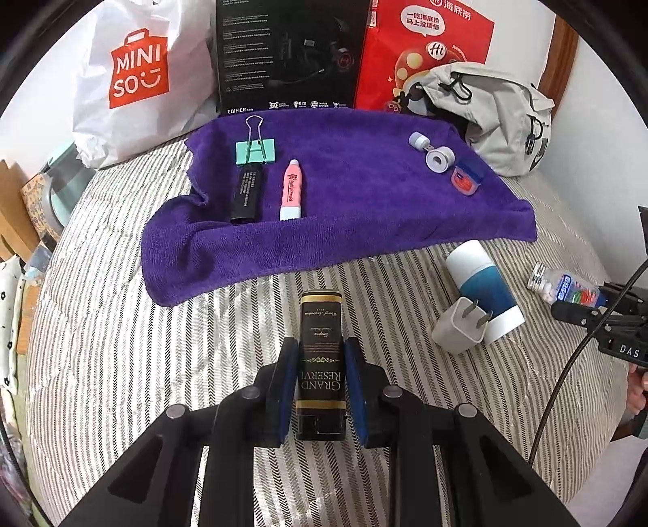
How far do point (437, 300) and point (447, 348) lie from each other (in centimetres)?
3.8

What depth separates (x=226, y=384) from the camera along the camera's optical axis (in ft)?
0.43

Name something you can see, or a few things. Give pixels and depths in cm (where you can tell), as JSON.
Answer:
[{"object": "small blue-lidded jar", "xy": [467, 181], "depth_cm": 22.9}, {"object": "white charger plug", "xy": [462, 324], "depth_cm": 13.5}, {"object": "clear candy bottle", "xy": [563, 286]}, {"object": "purple towel", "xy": [365, 227], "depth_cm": 16.1}, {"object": "black tube", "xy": [247, 195], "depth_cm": 19.4}, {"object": "green binder clip", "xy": [255, 151], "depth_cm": 22.9}]

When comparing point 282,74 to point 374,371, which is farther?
point 282,74

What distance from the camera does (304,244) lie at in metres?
0.16

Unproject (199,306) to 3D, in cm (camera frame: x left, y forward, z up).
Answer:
(8.3, 15.6, -1.8)

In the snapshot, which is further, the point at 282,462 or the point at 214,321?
the point at 214,321

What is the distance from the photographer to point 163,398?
120 millimetres

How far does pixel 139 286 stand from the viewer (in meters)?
0.16

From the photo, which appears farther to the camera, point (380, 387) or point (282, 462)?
point (282, 462)

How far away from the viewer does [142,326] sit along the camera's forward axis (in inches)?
5.62

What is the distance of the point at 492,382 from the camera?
138mm

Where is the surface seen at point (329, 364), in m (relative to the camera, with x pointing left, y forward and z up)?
(-0.004, 0.114, -0.040)

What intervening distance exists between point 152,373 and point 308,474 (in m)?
0.12

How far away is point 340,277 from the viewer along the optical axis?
0.18 meters

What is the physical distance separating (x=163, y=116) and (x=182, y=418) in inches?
13.76

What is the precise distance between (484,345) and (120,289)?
0.29 meters

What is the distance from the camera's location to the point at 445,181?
25.4cm
